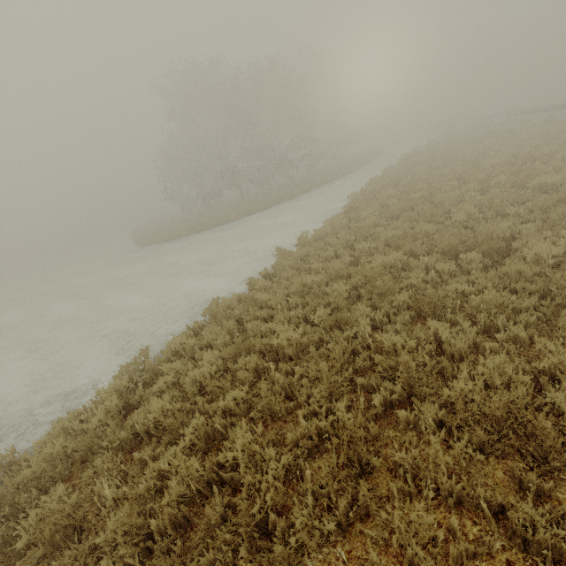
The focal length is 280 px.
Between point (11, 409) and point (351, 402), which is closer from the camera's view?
point (351, 402)

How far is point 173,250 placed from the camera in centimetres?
2223

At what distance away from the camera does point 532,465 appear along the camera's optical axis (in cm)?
302

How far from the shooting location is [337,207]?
18516 mm

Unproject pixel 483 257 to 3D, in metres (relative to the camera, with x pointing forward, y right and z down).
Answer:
(6.85, 4.85, -0.61)

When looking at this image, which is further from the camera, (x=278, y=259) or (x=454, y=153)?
(x=454, y=153)

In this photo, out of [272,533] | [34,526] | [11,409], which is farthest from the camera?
[11,409]

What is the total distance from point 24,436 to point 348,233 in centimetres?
1081

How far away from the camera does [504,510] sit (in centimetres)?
269

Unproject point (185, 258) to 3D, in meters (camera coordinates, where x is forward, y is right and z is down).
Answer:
(18.83, -6.50, -1.62)

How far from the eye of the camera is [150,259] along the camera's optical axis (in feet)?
71.6

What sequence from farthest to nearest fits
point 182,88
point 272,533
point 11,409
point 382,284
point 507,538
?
point 182,88 > point 11,409 > point 382,284 > point 272,533 > point 507,538

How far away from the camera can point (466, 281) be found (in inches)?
236

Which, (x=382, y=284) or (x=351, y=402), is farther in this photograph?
(x=382, y=284)

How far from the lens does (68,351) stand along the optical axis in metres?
10.6

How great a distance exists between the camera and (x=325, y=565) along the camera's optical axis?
2.79 meters

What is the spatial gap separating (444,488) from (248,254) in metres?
13.4

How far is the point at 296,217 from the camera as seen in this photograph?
801 inches

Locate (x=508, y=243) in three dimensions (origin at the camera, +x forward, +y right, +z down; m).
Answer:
(7.31, 5.82, -1.02)

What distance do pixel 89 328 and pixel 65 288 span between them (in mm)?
12898

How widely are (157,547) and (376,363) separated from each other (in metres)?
3.85
